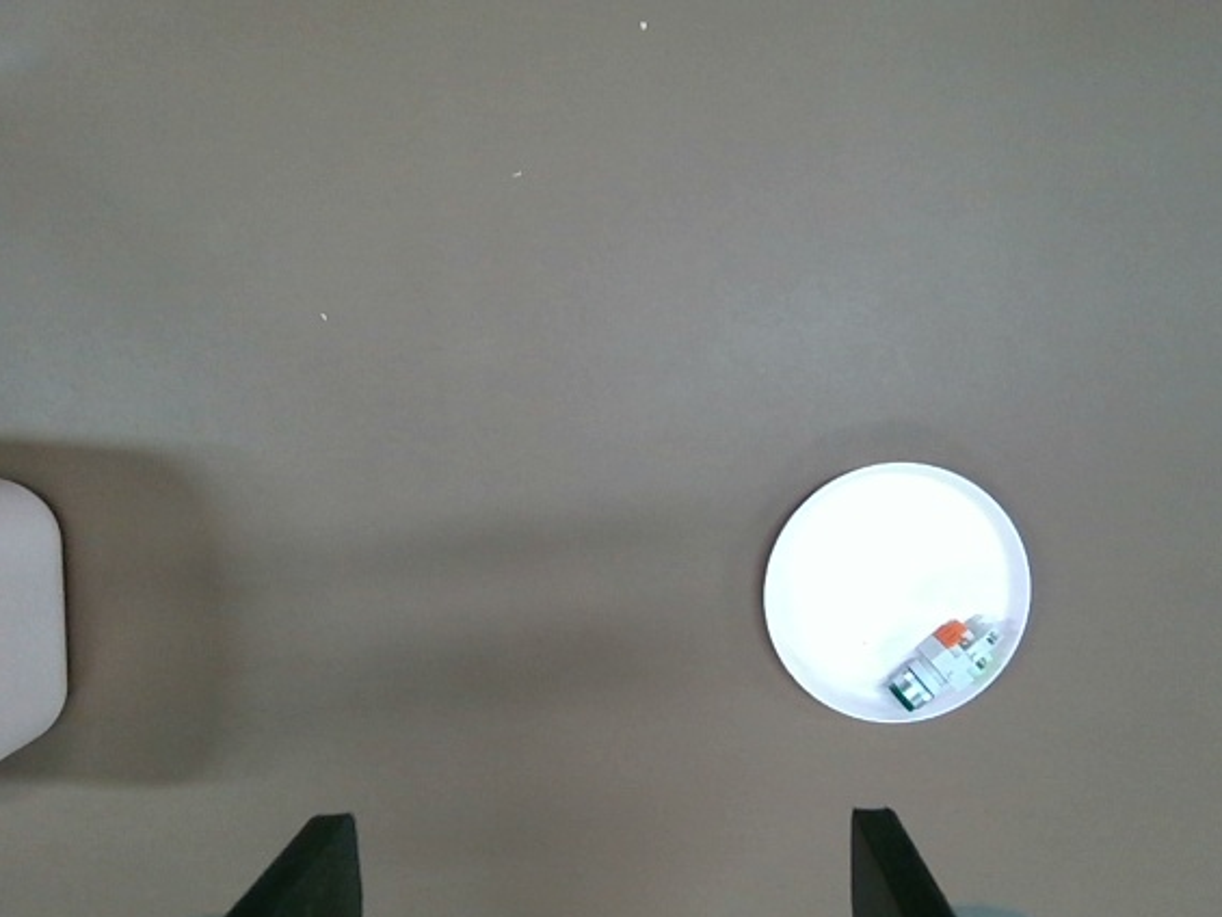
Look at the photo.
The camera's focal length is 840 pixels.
Operator: Before the grasp: does the white plate @ x=898, y=550 fit within a 40 centimetres grip aperture? Write 1 for yes and 0 for no.
Robot: 1
Operator: Give the depth of the white plate @ x=898, y=550 relative to the camera. Report lengths in cm. Say it as you would aloud.
Robot: fifty-nine centimetres
